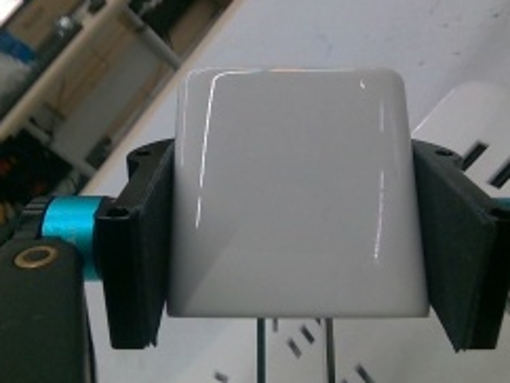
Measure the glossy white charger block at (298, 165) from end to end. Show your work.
Real size ≈ 4.3 cm
Edges: (298, 70), (298, 316)
Apparent size = 316 − 70 = 246 px
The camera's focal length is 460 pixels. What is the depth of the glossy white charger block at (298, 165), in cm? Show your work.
Depth = focal length × real size / apparent size = 460 × 4.3 / 246 = 8.0 cm
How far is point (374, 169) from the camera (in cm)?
7.8
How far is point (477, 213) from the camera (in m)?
0.063
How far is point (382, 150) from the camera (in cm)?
7.9
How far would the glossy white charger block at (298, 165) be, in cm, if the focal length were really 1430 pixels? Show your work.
Depth = focal length × real size / apparent size = 1430 × 4.3 / 246 = 25.0 cm
